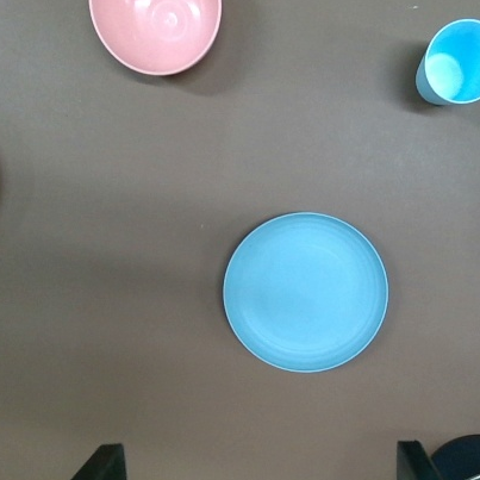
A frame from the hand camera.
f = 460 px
The side of the gripper that the blue plate at (305, 292) is on is the right.
Projected onto the approach axis, the distance from the fingertips to the blue plate at (305, 292) comes to 42cm.
